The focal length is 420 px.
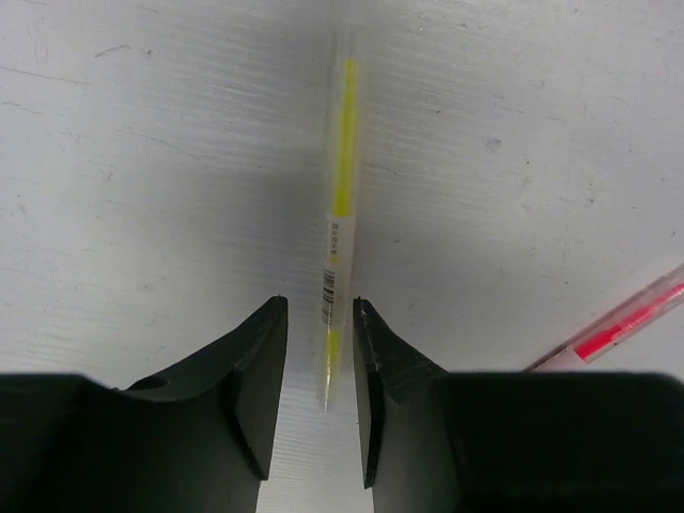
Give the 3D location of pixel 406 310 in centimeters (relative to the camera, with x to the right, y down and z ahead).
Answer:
(2.9, 2.0, 16.5)

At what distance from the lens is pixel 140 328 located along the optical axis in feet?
0.570

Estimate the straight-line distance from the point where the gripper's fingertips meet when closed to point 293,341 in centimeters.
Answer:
3.3

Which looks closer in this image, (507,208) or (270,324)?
(270,324)

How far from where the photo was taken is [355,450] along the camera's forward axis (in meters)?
0.217

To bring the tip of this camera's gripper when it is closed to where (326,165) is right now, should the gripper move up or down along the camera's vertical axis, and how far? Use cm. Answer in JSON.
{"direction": "up", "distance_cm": 4.7}

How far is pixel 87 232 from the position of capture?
149 millimetres

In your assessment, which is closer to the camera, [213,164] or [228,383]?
[228,383]

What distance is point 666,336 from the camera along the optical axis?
169 mm

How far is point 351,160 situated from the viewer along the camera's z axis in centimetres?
13.2

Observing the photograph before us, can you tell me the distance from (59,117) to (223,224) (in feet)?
0.192

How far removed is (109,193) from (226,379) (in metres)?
0.095

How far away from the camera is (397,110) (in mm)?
123

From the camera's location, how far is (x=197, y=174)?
0.445 ft

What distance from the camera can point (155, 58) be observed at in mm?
117

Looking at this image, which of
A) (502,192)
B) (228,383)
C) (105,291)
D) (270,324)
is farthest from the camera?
(105,291)

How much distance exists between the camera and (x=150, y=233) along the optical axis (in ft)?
0.486

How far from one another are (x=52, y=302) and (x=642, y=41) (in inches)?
8.55

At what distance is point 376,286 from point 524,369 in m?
0.080

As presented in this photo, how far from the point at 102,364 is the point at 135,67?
131 millimetres

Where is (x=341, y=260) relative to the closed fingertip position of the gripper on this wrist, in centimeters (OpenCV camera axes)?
(0.8, -1.7, 0.3)

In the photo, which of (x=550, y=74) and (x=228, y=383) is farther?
(x=550, y=74)

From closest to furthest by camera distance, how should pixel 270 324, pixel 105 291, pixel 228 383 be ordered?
1. pixel 228 383
2. pixel 270 324
3. pixel 105 291

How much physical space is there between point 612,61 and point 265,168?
10.4 centimetres

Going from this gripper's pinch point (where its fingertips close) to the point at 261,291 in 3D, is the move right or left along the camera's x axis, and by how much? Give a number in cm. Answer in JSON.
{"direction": "left", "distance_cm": 2.2}

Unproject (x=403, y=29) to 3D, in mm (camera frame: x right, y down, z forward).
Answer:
(19, -62, 111)

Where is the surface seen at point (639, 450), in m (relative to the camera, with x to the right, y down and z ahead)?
(0.023, 0.014, 0.031)
